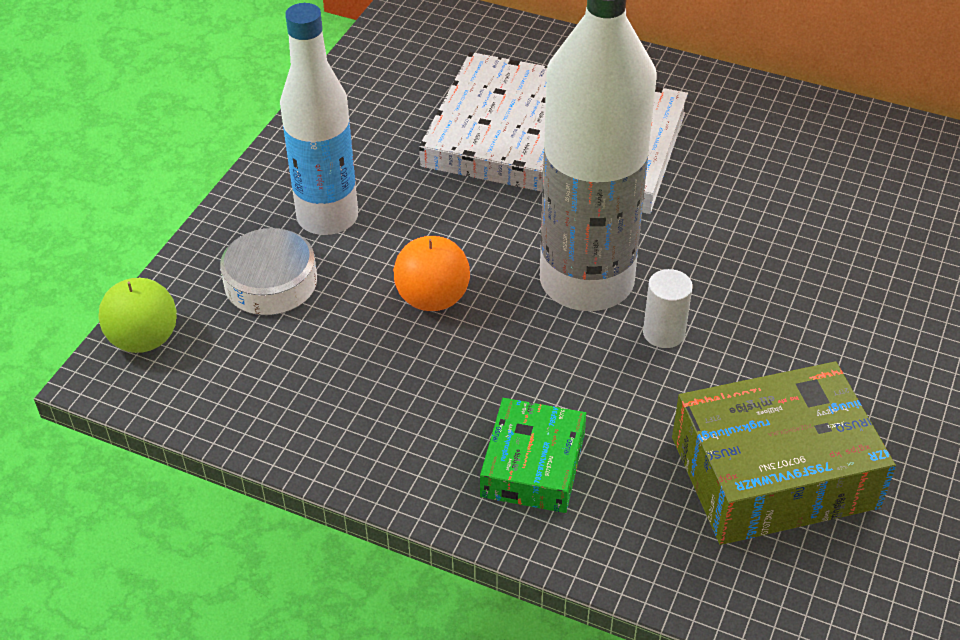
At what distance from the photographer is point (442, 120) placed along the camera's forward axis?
4.557 ft

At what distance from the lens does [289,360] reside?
1208 mm

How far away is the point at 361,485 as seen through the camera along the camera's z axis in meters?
1.12

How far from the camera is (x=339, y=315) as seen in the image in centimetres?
124.4

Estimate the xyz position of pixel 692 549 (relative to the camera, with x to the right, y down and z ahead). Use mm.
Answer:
(165, 179, 1073)

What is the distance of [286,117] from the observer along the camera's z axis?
48.20 inches

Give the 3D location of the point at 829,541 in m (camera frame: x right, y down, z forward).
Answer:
(0.273, 0.173, 1.077)

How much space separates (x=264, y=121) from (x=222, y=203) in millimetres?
1074

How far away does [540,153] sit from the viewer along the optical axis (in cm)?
135.3

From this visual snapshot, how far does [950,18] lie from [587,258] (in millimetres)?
483

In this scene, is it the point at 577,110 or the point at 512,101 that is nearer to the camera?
the point at 577,110

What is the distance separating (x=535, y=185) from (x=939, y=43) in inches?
17.33

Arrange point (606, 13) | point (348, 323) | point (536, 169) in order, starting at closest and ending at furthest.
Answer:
point (606, 13)
point (348, 323)
point (536, 169)

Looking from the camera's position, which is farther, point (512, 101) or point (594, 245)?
point (512, 101)

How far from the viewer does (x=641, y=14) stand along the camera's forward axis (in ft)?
5.00

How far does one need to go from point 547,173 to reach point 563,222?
4.5cm

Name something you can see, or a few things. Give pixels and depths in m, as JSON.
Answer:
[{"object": "bottle", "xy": [317, 130], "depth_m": 1.222}]

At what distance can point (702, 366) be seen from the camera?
1.20 metres
